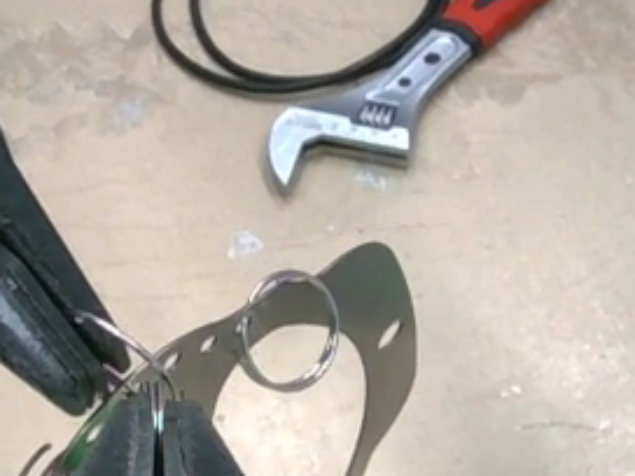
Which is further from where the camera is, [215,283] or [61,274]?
[215,283]

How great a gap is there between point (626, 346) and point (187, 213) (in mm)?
206

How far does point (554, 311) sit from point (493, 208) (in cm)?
5.8

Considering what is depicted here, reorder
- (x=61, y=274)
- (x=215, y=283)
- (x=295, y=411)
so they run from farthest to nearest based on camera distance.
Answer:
1. (x=215, y=283)
2. (x=295, y=411)
3. (x=61, y=274)

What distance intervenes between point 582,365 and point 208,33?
267mm

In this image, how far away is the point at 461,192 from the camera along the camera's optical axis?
49.1 cm

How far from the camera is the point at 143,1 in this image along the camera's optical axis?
0.58 meters

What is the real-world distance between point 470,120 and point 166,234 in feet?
0.52

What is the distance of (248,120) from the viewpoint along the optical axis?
1.724 ft

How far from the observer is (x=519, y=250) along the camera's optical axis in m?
0.47

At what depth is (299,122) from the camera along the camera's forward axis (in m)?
0.50

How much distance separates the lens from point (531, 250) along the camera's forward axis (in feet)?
1.55

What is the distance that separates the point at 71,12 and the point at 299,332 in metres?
0.26

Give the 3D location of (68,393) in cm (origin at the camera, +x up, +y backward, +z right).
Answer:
(-2.4, -15.7, -3.9)

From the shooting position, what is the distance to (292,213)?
0.49m

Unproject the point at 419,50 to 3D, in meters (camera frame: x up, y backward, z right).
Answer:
(0.096, -0.528, 0.050)

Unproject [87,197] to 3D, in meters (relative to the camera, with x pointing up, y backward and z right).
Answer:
(0.021, -0.507, -0.118)

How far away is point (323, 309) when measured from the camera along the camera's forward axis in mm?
460

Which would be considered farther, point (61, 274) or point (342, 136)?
point (342, 136)

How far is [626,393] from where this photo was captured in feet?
1.42

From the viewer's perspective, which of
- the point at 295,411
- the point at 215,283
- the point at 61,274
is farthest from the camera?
the point at 215,283

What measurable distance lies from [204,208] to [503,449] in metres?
0.18
